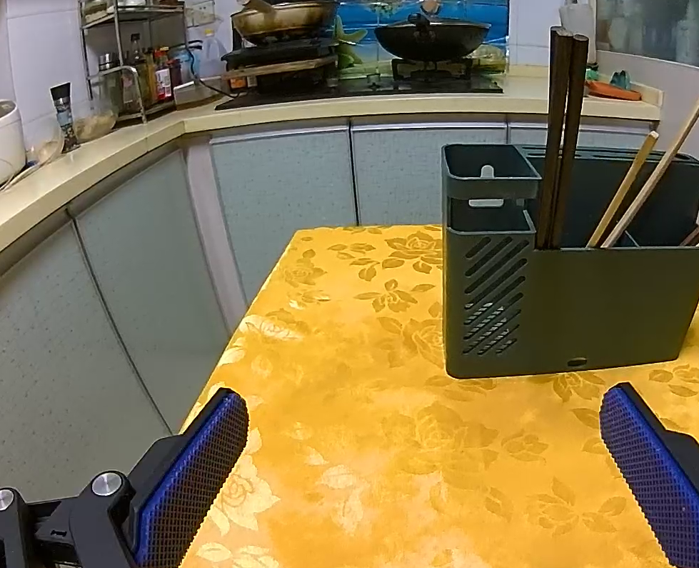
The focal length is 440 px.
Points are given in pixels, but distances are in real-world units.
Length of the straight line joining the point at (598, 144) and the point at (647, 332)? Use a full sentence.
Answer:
The 3D distance between the point at (598, 144) and the point at (647, 332) comes to 79.3 centimeters.
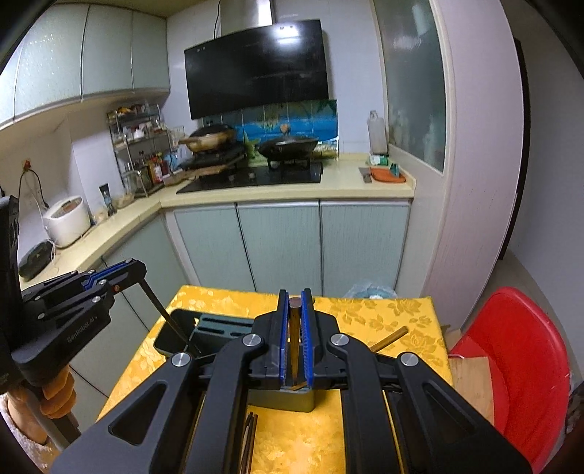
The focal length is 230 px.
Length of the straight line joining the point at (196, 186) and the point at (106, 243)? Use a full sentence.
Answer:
The 3D distance between the point at (196, 186) and the point at (106, 243) comes to 57.0 centimeters.
